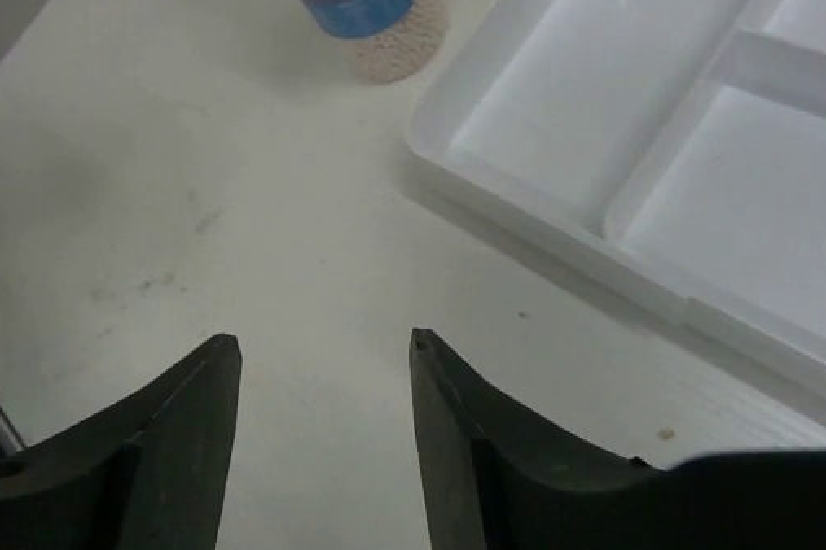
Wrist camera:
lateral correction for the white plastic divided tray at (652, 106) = Right 5.5 in.
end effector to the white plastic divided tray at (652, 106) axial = 5.9 in.
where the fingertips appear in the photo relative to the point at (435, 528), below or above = Above.
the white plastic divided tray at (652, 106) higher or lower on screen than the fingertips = Higher.
